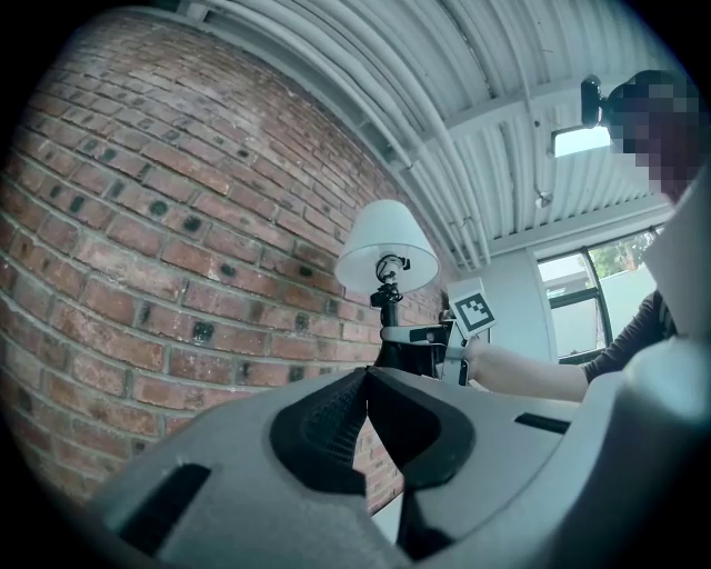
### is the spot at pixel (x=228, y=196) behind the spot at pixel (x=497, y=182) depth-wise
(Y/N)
N

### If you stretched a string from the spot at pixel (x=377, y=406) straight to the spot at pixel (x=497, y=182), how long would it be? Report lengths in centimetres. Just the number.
209.3

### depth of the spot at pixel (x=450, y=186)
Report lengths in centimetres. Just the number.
117.3

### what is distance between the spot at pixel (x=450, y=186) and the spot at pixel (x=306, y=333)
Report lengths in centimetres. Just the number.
151.3

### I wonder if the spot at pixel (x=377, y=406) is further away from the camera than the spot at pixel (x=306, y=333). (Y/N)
N

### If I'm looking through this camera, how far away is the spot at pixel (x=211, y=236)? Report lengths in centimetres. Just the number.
25.5

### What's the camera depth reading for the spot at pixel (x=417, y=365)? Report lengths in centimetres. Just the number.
27.5

